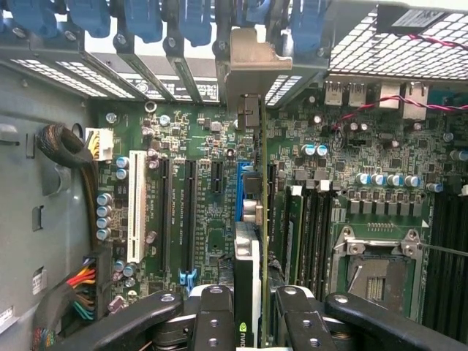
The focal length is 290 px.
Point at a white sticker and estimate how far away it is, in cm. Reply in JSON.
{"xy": [39, 277], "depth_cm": 17.4}
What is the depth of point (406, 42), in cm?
13.6
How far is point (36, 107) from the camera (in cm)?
16.2
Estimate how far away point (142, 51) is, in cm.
11.9
